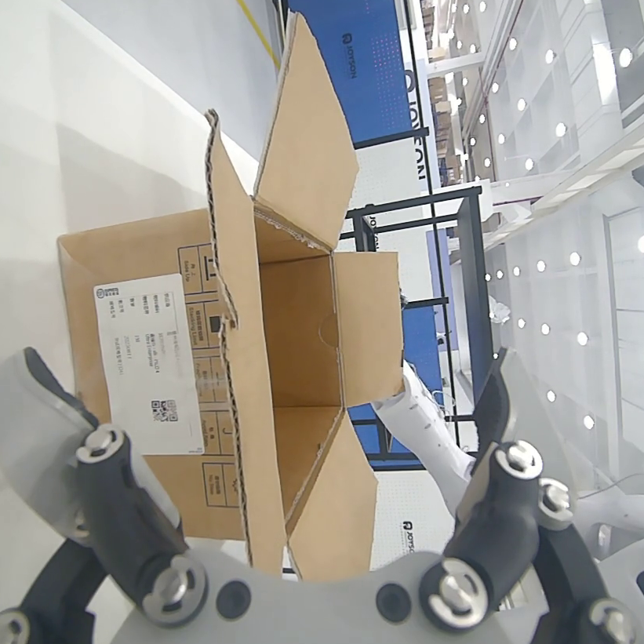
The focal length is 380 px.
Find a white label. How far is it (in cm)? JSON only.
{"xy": [143, 316], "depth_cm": 26.3}
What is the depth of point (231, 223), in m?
0.127
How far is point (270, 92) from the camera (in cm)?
286.6
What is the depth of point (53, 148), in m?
0.283
